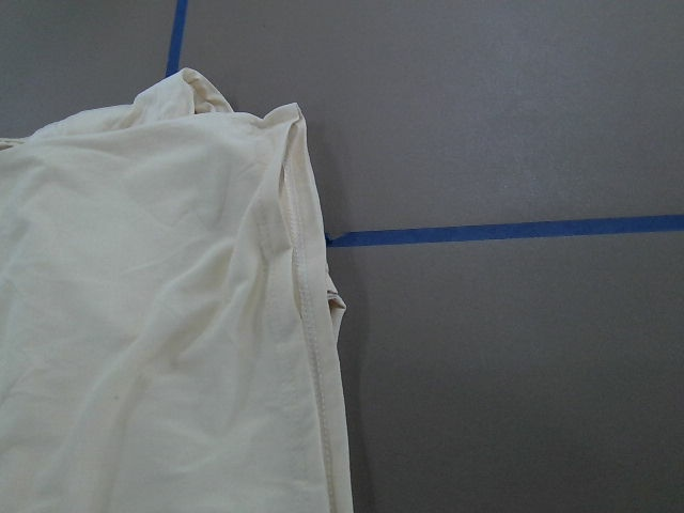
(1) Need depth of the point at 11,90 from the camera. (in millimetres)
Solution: 417 millimeters.
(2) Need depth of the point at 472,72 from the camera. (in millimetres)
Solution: 348 millimeters.
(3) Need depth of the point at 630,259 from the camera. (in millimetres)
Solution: 288 millimeters.
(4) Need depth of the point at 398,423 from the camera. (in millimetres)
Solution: 277 millimeters.
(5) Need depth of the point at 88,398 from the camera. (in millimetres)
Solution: 301 millimeters.
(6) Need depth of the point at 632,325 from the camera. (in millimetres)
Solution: 276 millimeters.
